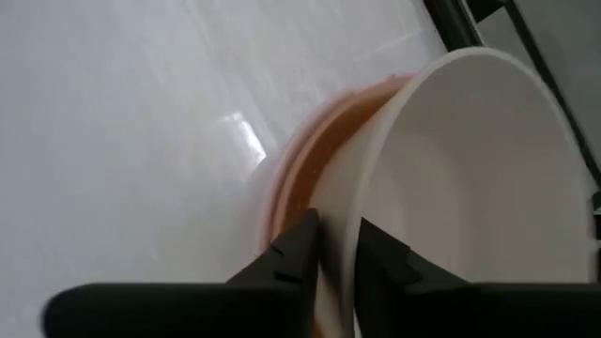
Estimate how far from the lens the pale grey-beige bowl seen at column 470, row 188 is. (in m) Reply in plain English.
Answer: The pale grey-beige bowl seen at column 470, row 188 sits about 0.160 metres away.
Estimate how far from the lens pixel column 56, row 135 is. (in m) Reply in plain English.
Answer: Pixel column 56, row 135 sits about 0.206 metres away.
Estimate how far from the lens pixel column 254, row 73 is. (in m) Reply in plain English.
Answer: Pixel column 254, row 73 sits about 0.248 metres away.
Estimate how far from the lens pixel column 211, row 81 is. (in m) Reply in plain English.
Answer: Pixel column 211, row 81 sits about 0.238 metres away.
